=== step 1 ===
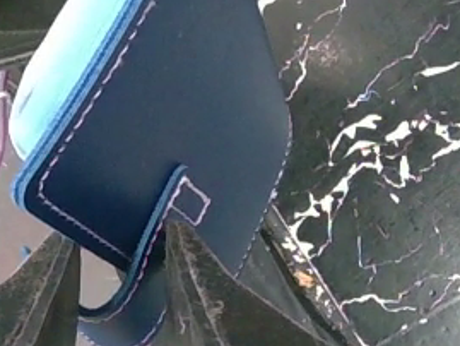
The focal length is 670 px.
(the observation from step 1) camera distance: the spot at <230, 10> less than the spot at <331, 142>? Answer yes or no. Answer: yes
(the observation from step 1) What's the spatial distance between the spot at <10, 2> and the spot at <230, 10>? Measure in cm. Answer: approx. 6.5 cm
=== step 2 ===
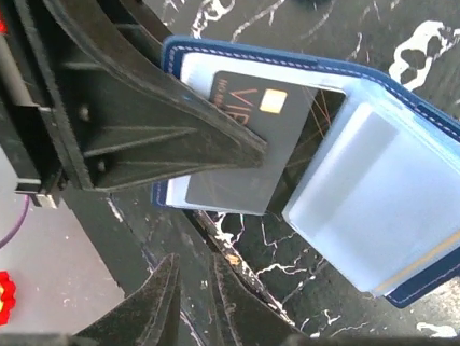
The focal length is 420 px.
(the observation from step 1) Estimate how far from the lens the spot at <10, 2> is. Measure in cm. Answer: approx. 17.7 cm
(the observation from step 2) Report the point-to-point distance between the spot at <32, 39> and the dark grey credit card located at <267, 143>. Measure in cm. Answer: approx. 10.3 cm
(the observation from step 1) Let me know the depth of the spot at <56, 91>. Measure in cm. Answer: approx. 11.9 cm
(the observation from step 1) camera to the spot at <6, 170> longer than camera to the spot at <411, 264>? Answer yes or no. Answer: yes
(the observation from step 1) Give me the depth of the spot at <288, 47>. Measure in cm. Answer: approx. 42.7 cm
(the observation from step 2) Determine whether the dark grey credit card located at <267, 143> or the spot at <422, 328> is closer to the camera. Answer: the dark grey credit card located at <267, 143>
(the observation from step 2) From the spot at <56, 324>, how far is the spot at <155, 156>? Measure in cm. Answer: approx. 40.0 cm
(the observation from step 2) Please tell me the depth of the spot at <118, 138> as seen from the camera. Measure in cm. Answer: approx. 17.0 cm
